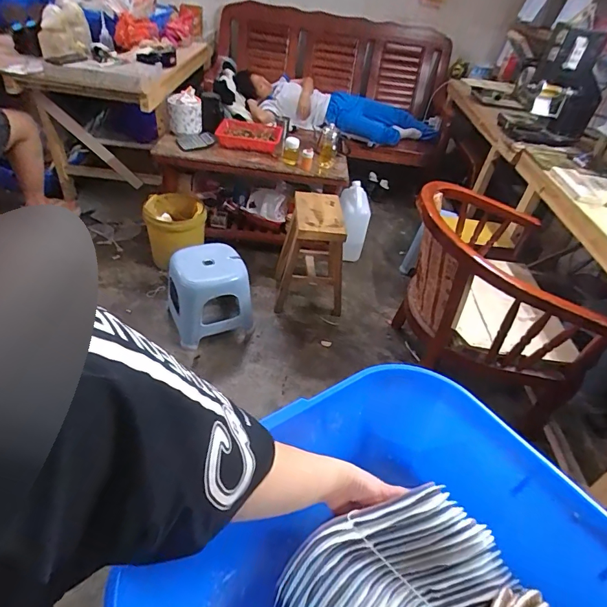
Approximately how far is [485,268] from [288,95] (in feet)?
6.129

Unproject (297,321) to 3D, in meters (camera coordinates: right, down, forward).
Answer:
(-0.024, 0.079, 1.783)

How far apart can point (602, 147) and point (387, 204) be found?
1.323 m

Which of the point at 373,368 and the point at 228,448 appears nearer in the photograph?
the point at 228,448

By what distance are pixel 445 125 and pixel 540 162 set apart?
1.010 meters

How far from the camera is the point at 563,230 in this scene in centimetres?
161.5

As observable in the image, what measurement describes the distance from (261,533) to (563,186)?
1419 mm

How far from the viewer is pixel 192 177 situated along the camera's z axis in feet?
6.218

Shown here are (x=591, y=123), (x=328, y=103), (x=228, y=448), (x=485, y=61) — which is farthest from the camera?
(x=328, y=103)

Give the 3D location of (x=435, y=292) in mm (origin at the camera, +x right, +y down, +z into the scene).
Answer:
(414, -36, 1264)

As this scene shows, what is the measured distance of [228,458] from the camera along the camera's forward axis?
296 mm

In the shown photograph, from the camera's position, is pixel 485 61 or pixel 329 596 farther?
pixel 485 61

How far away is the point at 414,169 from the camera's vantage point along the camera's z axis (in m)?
2.581

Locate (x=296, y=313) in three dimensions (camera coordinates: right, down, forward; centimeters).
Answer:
(-3.0, 4.5, 179.4)

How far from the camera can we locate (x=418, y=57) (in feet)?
7.303

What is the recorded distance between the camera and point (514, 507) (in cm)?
54.9

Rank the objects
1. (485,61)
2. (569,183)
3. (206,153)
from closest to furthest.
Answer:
(569,183)
(206,153)
(485,61)

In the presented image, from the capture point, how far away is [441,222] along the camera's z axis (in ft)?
3.672

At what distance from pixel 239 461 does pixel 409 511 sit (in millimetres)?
276

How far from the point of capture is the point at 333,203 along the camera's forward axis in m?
1.683

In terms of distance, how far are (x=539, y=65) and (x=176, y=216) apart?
1.520 meters

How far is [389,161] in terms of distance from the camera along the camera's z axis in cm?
260.3

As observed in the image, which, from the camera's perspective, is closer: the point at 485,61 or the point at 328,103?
the point at 485,61
